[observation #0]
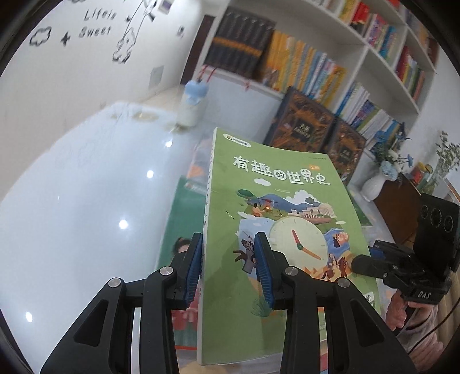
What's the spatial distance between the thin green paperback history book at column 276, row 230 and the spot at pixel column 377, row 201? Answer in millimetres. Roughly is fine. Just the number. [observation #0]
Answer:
939
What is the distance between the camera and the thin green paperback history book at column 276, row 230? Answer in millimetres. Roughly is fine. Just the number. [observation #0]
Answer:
142
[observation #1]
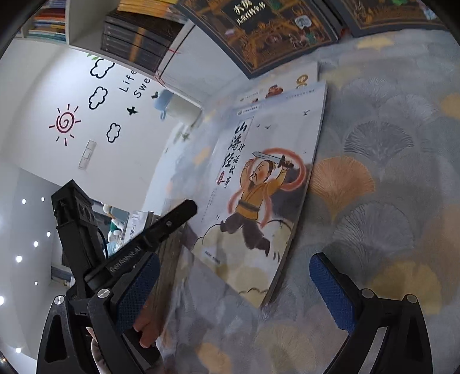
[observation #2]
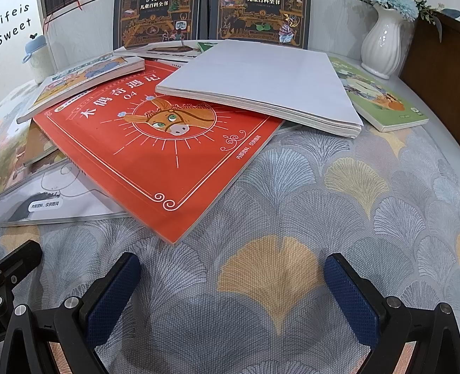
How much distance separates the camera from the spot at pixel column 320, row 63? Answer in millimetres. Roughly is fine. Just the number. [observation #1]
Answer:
179
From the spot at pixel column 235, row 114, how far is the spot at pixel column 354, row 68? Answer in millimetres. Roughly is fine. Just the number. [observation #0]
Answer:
497
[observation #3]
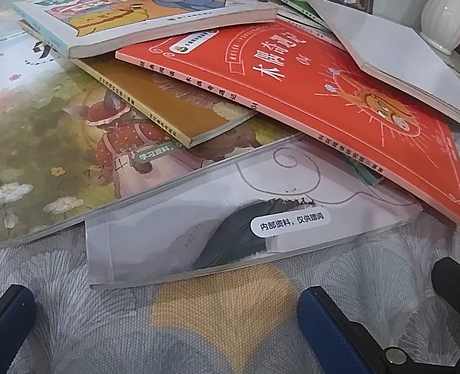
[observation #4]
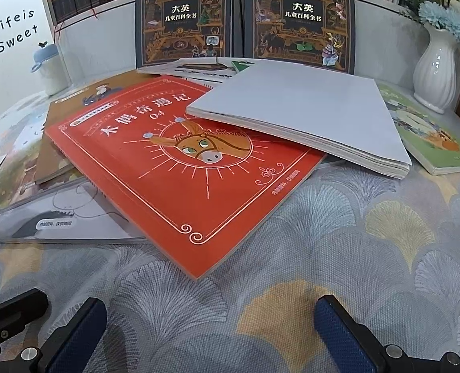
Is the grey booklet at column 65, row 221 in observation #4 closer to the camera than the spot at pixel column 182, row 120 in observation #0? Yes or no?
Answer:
yes
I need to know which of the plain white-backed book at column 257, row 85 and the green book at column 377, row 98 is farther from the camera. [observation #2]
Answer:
green book
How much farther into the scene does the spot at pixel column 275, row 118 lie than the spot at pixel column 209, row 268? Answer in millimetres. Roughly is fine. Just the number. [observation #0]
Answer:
427
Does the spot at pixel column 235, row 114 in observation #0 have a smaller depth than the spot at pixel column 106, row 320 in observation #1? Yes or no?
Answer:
no
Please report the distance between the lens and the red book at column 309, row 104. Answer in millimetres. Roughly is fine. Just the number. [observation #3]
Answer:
156
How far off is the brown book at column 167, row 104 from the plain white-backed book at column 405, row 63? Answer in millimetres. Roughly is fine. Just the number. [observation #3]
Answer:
212
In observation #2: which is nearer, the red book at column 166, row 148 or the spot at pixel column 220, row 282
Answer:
spot at pixel column 220, row 282
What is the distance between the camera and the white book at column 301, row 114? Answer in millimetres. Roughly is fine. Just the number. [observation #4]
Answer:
181
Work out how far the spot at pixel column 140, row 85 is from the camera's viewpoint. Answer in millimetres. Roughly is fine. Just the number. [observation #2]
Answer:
191
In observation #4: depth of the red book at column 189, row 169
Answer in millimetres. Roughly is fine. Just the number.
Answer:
153
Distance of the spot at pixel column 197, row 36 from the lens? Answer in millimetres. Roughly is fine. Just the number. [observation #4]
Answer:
405
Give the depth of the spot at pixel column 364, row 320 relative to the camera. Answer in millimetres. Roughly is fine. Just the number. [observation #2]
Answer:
59
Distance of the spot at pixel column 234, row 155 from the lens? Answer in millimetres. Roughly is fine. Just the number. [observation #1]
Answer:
229
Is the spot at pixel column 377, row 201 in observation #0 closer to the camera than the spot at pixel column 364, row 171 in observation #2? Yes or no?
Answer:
no
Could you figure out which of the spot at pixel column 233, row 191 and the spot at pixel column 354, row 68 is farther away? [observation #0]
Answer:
spot at pixel column 354, row 68
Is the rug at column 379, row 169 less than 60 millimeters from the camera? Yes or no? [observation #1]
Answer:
no
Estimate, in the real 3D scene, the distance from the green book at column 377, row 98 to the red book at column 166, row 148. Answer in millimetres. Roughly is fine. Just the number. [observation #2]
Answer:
266
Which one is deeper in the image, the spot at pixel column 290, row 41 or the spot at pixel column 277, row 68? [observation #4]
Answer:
spot at pixel column 290, row 41
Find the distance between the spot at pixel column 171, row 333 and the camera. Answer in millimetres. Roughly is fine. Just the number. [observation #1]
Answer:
205
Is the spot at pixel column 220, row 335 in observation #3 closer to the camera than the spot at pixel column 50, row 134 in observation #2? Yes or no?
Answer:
yes
